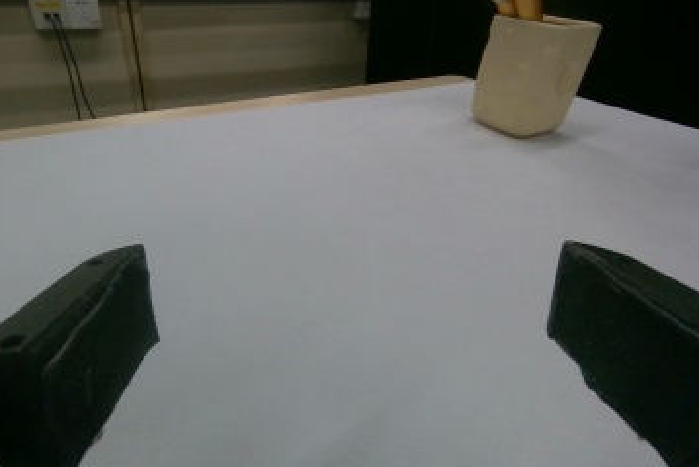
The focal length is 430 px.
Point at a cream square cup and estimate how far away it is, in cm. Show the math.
Position in the image: (537, 51)
Edges: (483, 60), (576, 85)
Size in the image = sqrt((576 - 483)**2 + (85 - 60)**2) = 96 px
Physical size ~ 9.5 cm
Distance from the camera = focal length * physical size / size in the image = 430 * 9.5 / 96 = 42.6 cm
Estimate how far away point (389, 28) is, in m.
1.36
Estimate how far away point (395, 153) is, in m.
0.39
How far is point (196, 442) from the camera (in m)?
0.16
